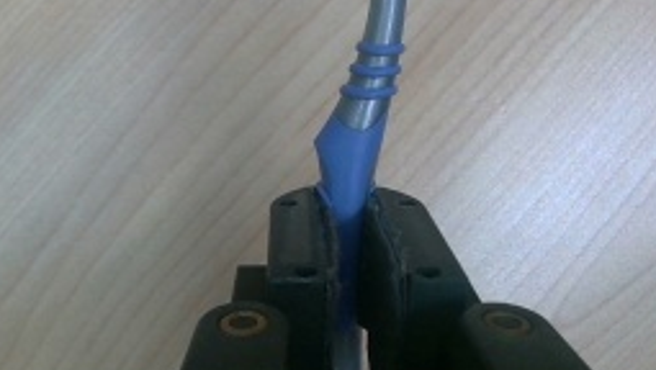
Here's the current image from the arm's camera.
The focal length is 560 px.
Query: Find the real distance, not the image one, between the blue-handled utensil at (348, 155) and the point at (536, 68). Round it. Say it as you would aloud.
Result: Nine centimetres
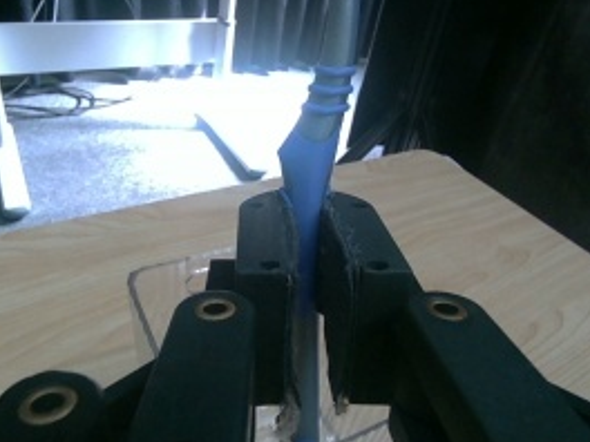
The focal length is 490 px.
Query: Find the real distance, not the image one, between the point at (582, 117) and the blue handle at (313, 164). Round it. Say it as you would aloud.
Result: One hundred thirty-five centimetres
